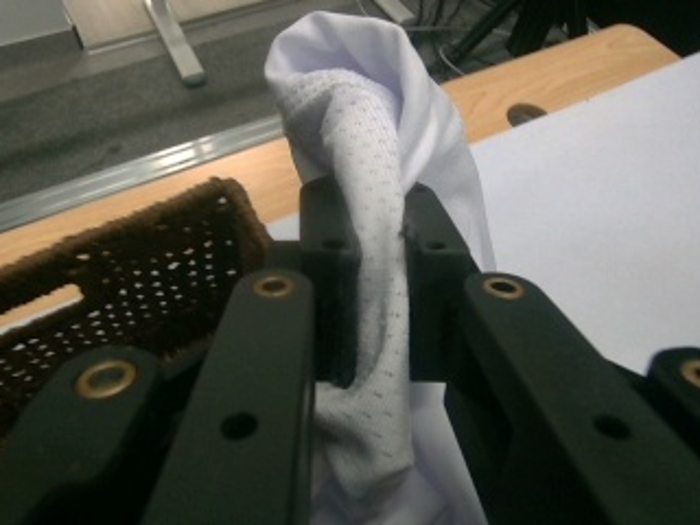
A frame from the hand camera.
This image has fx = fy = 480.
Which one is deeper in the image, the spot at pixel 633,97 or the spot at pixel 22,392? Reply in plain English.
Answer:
Farther: the spot at pixel 633,97
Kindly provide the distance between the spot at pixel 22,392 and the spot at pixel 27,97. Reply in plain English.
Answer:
Approximately 1356mm.
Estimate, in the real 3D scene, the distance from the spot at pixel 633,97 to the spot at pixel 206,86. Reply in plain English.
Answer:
Around 1201mm.
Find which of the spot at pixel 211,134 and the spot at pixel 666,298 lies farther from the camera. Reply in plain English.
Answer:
It would be the spot at pixel 211,134.
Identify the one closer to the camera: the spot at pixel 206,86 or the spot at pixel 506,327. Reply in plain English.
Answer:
Closer: the spot at pixel 506,327
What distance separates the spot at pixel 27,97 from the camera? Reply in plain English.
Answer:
About 1287mm.
